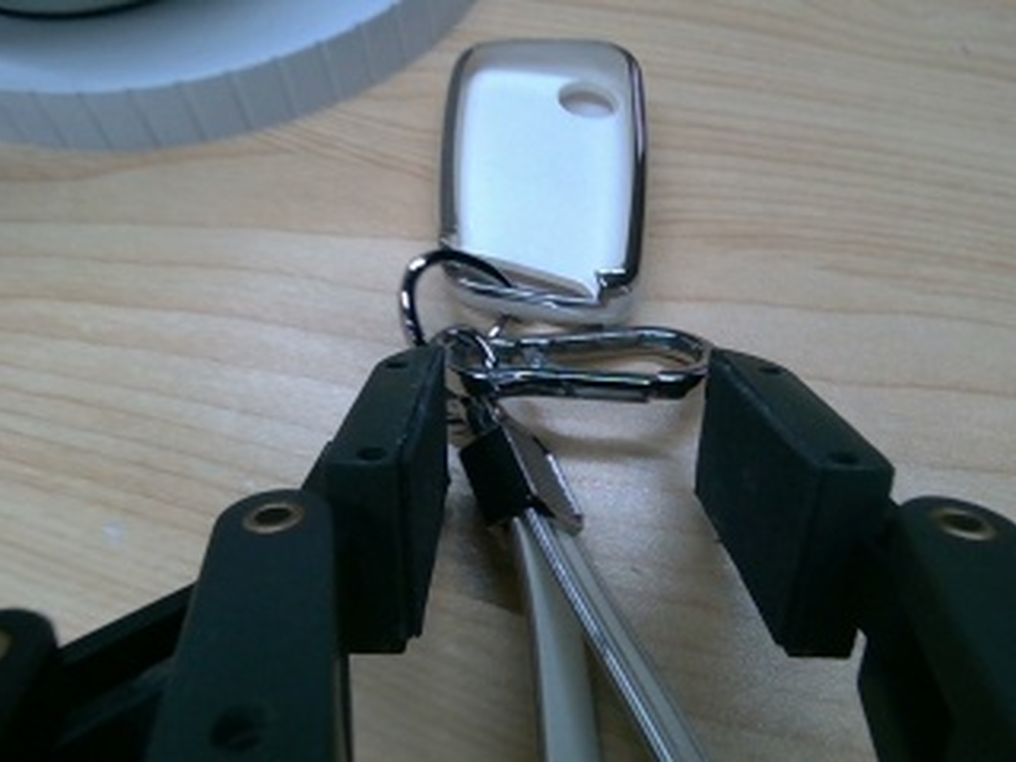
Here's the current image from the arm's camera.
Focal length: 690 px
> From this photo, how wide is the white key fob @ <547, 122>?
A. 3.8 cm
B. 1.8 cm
A. 3.8 cm
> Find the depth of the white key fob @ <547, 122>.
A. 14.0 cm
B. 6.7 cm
A. 14.0 cm
